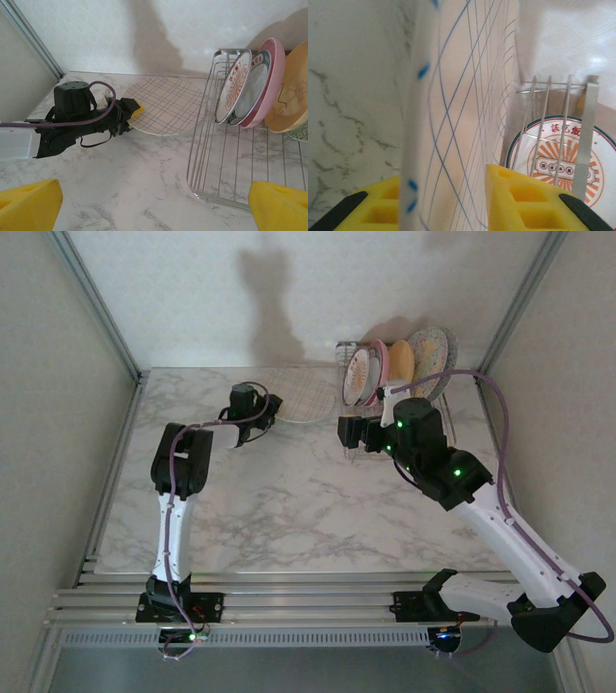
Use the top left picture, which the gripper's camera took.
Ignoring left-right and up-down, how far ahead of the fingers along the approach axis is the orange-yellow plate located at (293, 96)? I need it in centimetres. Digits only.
29.9
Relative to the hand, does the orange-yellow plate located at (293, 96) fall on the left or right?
right
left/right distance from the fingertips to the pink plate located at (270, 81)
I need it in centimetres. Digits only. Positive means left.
-19.9
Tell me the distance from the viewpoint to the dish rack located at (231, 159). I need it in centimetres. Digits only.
44.1
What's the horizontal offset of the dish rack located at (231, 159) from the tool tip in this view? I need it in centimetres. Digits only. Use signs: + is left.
-17.8
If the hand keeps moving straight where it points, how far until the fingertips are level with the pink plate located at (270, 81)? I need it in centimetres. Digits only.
25.5
